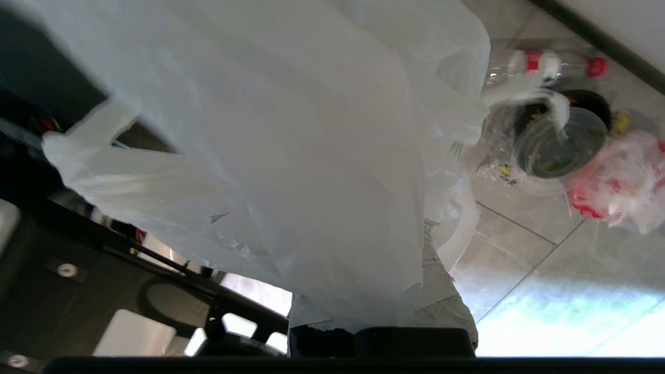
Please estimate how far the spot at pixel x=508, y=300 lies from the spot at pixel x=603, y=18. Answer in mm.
approx 649 millimetres
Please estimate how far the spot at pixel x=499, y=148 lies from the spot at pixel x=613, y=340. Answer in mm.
approx 703 millimetres
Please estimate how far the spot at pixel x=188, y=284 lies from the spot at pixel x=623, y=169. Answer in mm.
approx 759 millimetres
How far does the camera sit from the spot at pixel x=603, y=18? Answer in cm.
It's roughly 57.0 centimetres from the lens.
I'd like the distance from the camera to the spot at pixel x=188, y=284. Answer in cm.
About 32.6 centimetres from the camera.
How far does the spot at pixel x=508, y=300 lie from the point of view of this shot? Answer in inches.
Estimated at 33.8 inches.
